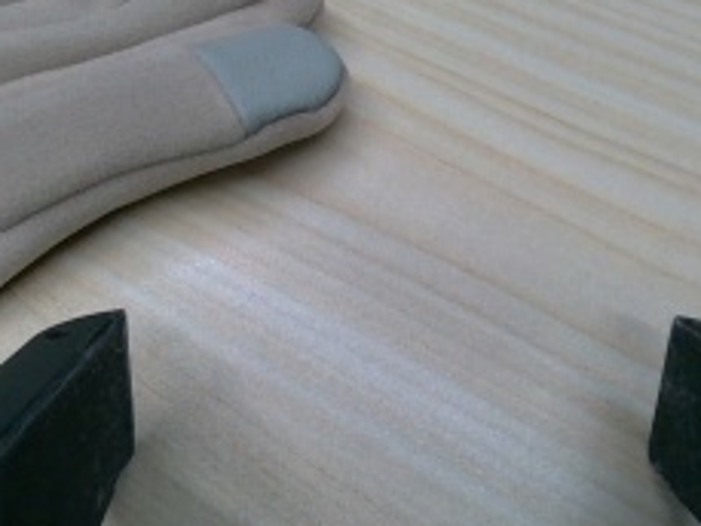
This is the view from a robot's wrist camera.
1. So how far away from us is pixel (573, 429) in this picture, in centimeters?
10.5 cm or so.
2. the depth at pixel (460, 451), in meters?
The depth is 0.103 m.
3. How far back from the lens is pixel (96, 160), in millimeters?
About 110 mm.
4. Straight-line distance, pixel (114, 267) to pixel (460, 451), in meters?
It comes to 0.068 m.
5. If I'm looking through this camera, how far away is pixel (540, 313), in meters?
0.116 m.
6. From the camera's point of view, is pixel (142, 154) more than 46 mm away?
yep
